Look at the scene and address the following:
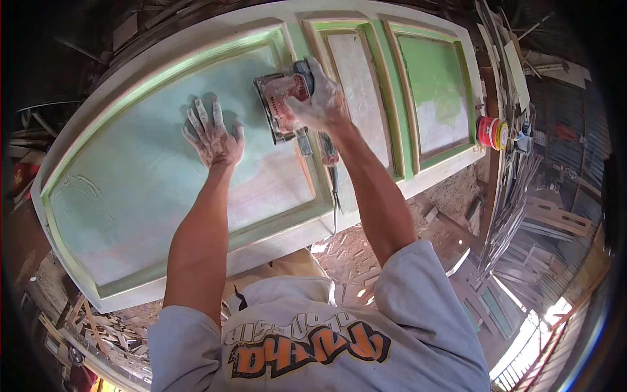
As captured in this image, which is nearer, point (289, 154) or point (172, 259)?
point (172, 259)

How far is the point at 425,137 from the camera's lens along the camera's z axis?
2.149 feet

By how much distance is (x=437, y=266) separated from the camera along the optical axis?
9.96 inches

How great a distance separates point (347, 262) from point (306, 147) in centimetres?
160.8

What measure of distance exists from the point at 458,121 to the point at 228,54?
0.95m

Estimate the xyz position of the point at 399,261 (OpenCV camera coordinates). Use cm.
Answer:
(14.6, 9.4, 29.8)

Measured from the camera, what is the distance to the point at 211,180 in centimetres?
39.5

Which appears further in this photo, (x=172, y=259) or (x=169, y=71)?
(x=169, y=71)

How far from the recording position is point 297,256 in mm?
781

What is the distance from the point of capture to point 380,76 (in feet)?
1.67

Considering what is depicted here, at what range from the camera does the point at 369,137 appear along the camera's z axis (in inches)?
22.82

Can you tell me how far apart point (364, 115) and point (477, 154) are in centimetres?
77.0

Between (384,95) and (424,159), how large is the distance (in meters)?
0.31

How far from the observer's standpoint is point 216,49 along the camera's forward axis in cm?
35.4

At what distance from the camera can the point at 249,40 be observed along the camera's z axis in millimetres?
370

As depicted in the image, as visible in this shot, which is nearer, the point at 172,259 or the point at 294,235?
the point at 172,259

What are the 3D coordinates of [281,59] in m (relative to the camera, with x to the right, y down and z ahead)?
(-0.076, -0.373, 0.418)

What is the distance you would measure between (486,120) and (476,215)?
2.59 metres

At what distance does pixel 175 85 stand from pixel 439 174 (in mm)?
997

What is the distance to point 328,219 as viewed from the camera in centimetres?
62.6

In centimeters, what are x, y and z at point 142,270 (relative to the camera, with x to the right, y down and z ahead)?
(-59.8, 23.5, 49.7)

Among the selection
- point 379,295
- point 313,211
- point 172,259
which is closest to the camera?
point 172,259

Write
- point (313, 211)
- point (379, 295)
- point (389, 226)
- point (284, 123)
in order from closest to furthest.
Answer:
point (379, 295) → point (389, 226) → point (284, 123) → point (313, 211)
